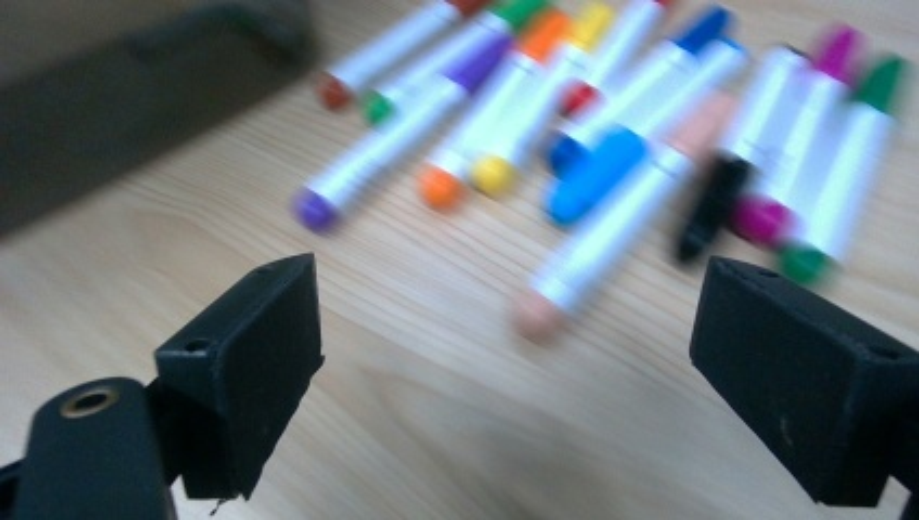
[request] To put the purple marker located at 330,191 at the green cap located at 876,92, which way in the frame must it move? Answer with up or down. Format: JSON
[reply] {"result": "up"}
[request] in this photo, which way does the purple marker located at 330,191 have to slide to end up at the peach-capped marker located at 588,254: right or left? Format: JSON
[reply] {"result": "right"}
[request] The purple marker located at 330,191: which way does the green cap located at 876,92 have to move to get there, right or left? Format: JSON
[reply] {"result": "left"}
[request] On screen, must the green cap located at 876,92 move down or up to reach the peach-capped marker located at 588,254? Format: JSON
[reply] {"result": "down"}
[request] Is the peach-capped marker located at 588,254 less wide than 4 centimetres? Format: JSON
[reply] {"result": true}
